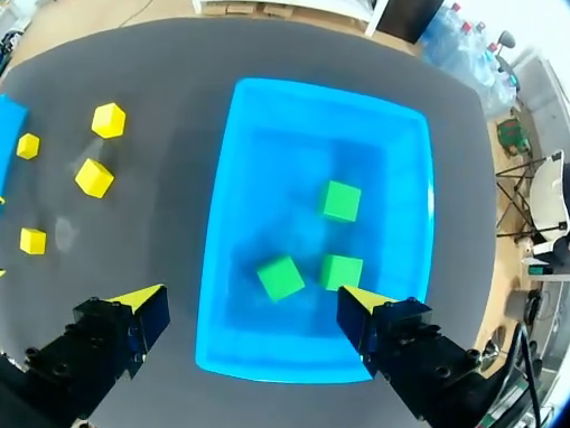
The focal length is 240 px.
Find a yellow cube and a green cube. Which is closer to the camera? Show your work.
Yellow cube: at (93, 177), depth ≈ 20.7 cm
Green cube: at (280, 278), depth ≈ 18.4 cm
Comparison: 18.4 < 20.7
Answer: green cube
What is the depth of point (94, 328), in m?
0.055
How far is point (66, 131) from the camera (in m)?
0.249
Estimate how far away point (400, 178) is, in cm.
19.8
